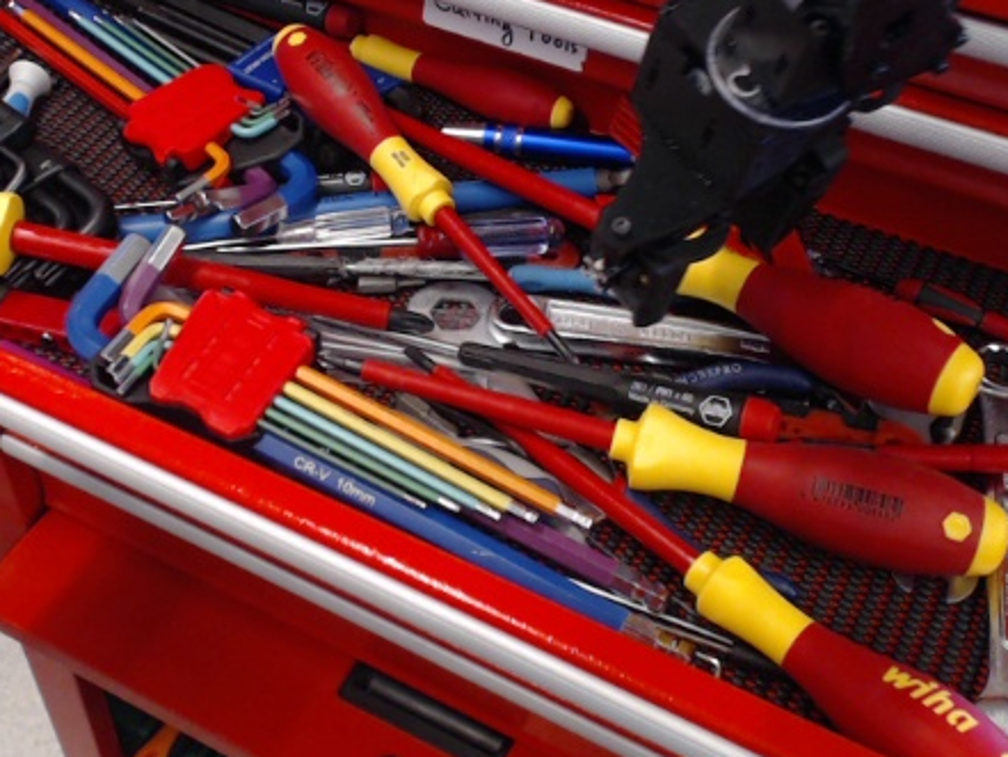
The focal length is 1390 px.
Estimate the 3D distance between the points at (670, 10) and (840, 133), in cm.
8.4
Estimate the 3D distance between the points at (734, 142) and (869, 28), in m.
0.068
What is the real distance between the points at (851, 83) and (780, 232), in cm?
12.5
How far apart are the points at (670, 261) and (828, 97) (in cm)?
6.9
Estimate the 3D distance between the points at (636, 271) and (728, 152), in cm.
4.6
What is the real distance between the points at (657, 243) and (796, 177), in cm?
5.9
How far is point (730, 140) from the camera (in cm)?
37.5
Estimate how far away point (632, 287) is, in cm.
41.2
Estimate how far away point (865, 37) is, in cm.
31.4
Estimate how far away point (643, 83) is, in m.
0.397
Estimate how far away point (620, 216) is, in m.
0.388
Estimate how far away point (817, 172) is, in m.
0.422
